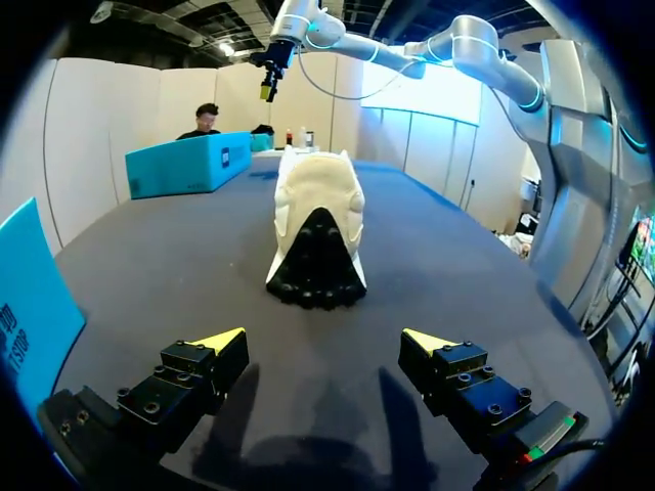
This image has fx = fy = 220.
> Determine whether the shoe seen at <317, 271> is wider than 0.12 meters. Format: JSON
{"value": false}
